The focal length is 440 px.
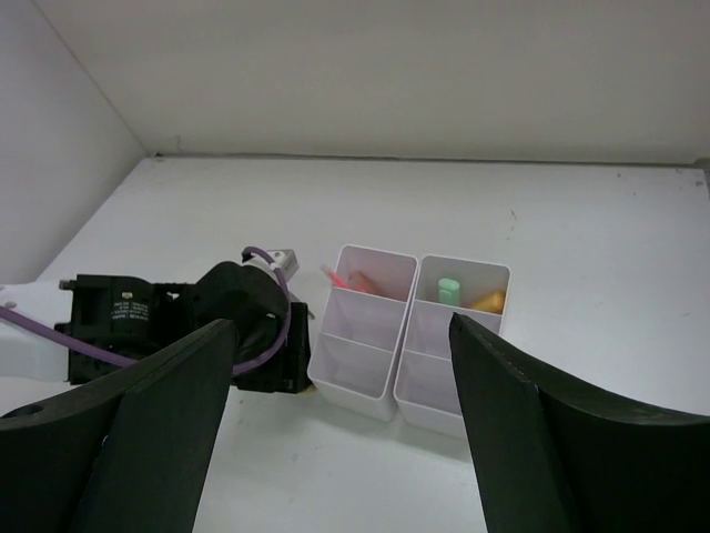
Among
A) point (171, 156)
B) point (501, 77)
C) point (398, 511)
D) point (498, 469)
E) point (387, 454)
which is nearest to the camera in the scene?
point (498, 469)

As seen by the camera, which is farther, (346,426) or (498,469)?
(346,426)

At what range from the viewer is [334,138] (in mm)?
851

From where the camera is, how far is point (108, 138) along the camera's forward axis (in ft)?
3.21

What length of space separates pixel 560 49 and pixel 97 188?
93.9 centimetres

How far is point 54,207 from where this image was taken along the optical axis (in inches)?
34.52

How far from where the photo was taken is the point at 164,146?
1029 mm

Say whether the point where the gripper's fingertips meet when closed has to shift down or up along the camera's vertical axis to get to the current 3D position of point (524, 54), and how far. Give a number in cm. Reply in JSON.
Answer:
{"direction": "up", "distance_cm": 32.5}

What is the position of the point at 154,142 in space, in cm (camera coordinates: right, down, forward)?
(-47.9, -30.0, 103.0)

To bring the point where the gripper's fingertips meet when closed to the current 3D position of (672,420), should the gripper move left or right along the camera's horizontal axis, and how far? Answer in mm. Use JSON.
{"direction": "right", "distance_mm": 48}

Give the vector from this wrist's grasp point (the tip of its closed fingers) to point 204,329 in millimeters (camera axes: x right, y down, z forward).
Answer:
(-40, -1, -18)

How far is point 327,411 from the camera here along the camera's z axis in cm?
53.5

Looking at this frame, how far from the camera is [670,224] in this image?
0.60m

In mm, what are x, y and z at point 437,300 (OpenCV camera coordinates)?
(91, 35, 498)

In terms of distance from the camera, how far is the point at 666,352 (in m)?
0.49

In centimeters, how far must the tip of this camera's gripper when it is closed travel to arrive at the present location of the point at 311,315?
48.8

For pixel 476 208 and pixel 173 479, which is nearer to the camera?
pixel 173 479

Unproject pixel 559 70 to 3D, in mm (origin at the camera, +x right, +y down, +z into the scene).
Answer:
(290, -285, 621)

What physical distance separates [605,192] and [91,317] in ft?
2.24

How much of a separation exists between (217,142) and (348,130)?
323mm

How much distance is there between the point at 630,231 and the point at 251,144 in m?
0.72

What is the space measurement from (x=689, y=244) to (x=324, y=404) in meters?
0.52

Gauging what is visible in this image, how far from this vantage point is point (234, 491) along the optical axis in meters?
0.50

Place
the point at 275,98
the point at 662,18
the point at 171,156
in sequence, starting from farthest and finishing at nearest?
the point at 171,156 → the point at 275,98 → the point at 662,18

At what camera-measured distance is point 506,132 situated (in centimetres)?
72.5

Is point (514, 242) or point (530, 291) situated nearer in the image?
point (530, 291)

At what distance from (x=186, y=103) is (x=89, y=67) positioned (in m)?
0.22
